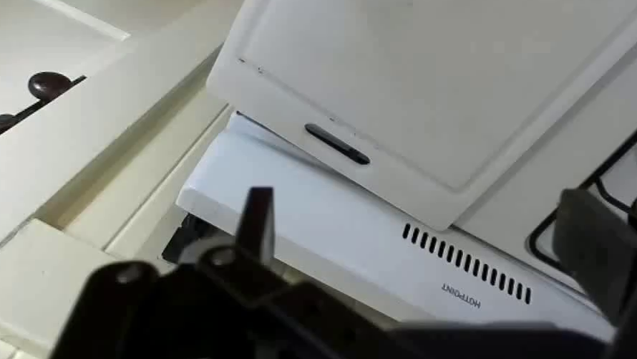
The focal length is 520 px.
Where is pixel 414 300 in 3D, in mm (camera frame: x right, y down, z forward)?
(95, 119, 525)

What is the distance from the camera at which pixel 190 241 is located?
55.6 centimetres

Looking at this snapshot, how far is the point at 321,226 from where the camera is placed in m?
0.534

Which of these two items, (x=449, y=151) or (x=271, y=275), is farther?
(x=449, y=151)

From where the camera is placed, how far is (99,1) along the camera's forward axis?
1055 mm

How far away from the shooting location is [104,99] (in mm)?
652

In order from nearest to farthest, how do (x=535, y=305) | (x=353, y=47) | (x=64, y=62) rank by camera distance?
(x=353, y=47) < (x=535, y=305) < (x=64, y=62)

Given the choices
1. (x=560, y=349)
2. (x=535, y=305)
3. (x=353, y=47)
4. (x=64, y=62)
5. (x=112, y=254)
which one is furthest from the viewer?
(x=64, y=62)

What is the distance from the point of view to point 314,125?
1.693 ft

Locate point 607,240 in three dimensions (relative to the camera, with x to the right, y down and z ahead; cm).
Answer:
(7.2, 1.5, 13.3)

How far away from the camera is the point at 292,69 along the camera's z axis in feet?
1.598

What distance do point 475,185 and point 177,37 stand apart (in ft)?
1.739

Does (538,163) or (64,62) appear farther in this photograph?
(64,62)

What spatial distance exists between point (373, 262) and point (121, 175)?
0.296 metres

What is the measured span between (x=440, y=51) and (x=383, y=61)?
50 mm

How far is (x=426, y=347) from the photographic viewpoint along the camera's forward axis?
0.302ft

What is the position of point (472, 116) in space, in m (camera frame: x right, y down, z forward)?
(0.138, -0.057, 0.473)

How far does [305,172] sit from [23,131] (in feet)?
1.017

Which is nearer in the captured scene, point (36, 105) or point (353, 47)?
point (353, 47)

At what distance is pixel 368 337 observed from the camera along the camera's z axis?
86 millimetres

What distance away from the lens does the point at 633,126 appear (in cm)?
47.0

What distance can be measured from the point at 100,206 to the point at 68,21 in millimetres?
572

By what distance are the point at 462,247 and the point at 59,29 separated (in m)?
0.795
